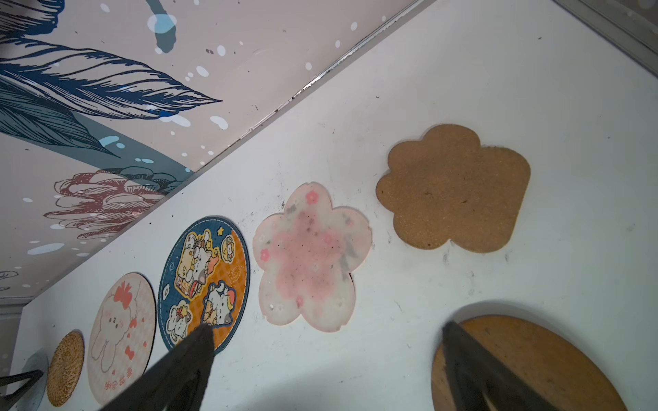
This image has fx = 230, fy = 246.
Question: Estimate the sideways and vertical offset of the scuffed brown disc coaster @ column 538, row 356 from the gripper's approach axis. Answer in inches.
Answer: Right: 5.7 inches / down: 2.8 inches.

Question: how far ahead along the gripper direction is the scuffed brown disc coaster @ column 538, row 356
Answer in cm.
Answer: 3.7 centimeters.

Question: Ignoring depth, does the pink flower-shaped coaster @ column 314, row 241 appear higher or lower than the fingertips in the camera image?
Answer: Higher.

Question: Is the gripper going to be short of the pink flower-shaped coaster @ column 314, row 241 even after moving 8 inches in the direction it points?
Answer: No.

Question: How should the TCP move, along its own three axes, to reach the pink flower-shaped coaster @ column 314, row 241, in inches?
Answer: Left: 0.7 inches / down: 2.7 inches / forward: 6.2 inches.

